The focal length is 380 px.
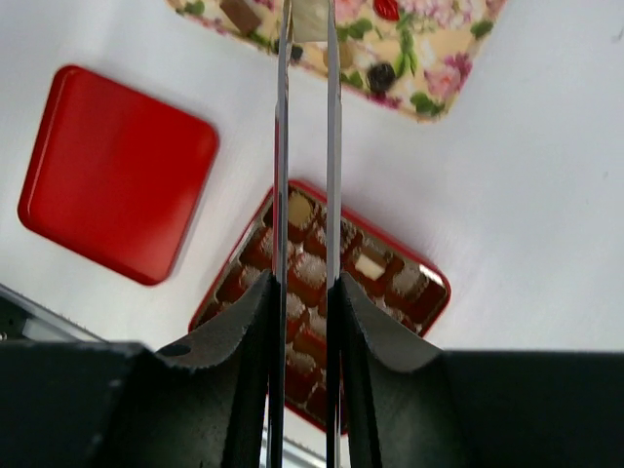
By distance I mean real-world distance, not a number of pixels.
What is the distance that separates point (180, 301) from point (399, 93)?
309 mm

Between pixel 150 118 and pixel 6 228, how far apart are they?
21.7 cm

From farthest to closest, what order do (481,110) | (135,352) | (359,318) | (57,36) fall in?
(57,36) > (481,110) > (359,318) > (135,352)

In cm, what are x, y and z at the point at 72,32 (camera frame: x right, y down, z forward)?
(-24.7, -20.6, 38.8)

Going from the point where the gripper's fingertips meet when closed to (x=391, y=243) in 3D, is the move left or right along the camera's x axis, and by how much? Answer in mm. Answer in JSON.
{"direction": "right", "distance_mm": 70}

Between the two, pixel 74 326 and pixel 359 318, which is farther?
pixel 74 326

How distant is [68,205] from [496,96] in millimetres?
449

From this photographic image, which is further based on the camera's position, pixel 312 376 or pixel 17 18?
pixel 17 18

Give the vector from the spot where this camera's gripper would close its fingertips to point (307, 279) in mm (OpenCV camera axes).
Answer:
(-3, 25, 212)

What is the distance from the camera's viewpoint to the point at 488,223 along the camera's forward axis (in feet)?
1.19

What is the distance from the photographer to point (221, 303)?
0.36 metres

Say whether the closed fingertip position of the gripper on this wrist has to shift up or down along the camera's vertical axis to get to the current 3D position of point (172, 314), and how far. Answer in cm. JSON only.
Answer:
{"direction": "down", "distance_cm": 7.1}

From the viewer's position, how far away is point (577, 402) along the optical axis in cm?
3.1

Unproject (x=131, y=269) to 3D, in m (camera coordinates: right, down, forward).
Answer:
(-0.198, 0.039, 0.413)

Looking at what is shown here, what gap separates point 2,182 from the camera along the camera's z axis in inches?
16.54

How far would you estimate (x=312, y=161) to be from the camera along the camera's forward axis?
37.5cm

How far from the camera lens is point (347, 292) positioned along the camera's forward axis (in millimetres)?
116

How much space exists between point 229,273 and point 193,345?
0.28m

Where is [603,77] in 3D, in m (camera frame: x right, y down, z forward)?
(0.255, -0.138, 0.333)

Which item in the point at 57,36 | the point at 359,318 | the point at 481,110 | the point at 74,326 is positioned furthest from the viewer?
the point at 74,326

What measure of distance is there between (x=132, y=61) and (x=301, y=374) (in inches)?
14.01

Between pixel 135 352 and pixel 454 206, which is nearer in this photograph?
pixel 135 352

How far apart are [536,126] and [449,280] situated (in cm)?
16.2

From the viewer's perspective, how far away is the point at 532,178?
352 mm

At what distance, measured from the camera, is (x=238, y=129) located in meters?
0.38

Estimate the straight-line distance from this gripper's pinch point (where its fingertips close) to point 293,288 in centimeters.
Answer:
21.7

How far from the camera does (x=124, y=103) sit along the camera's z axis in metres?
0.39
